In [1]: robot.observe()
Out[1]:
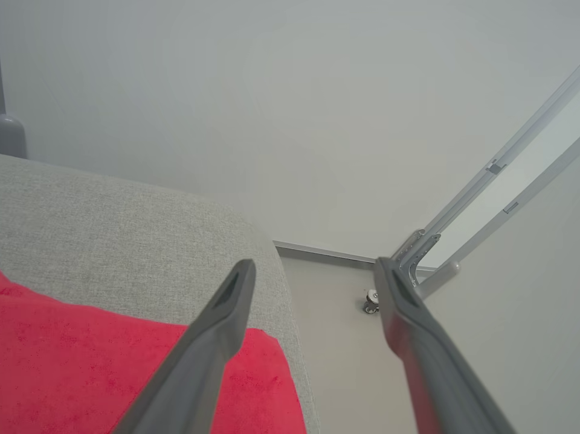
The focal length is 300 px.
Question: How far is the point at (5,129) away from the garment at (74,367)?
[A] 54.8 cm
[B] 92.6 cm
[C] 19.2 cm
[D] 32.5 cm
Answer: A

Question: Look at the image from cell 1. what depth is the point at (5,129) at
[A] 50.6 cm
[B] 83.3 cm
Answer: A

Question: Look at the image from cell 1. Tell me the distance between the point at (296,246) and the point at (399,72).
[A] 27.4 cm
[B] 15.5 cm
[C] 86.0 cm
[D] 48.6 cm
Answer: D

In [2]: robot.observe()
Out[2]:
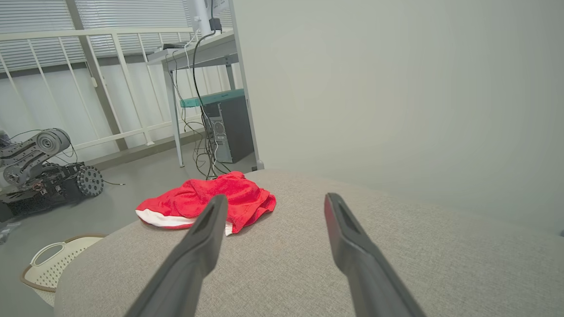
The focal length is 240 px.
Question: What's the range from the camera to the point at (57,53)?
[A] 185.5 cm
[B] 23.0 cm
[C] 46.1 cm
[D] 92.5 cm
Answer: A

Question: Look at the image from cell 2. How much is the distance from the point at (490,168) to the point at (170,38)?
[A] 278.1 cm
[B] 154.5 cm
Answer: A

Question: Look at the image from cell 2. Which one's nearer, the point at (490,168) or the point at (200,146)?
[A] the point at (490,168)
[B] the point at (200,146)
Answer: A

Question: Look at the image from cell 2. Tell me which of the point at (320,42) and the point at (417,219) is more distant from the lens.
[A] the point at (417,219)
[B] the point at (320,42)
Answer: B

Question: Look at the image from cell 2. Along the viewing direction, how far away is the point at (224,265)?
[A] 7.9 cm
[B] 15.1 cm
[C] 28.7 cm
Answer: C

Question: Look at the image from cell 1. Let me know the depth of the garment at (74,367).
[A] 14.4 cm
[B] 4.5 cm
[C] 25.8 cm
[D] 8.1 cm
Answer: A

